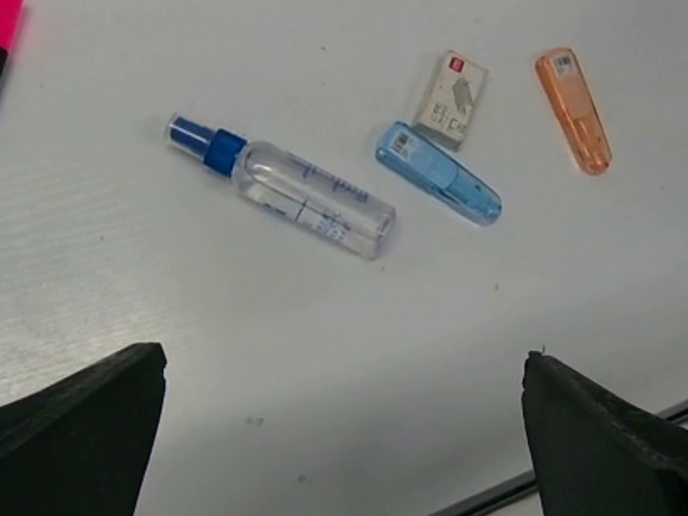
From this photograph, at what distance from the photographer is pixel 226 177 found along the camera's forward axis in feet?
1.23

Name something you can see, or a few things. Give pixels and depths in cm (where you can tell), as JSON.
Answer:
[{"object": "blue clip", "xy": [437, 174], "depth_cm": 39.1}, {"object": "blue-capped clear tube", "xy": [284, 186]}, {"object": "small whitish block", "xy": [451, 100], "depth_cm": 39.9}]

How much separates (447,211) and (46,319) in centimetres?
23.0

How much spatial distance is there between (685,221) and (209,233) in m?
0.32

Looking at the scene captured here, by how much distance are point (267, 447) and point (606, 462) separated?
278mm

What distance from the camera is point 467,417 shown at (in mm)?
380

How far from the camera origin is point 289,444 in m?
0.35

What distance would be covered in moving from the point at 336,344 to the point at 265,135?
0.413ft

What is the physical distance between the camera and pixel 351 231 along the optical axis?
36.1cm

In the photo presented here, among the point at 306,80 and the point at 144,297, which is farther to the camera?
the point at 306,80

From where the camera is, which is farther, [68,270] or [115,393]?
[68,270]

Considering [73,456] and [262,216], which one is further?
[262,216]

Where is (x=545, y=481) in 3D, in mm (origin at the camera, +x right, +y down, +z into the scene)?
(39, 44, 126)

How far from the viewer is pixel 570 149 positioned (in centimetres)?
43.1

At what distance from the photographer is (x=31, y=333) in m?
0.33

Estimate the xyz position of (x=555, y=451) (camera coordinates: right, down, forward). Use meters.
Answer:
(0.039, 0.036, 0.119)

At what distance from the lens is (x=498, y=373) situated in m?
0.39

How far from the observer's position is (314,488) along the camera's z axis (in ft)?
1.15
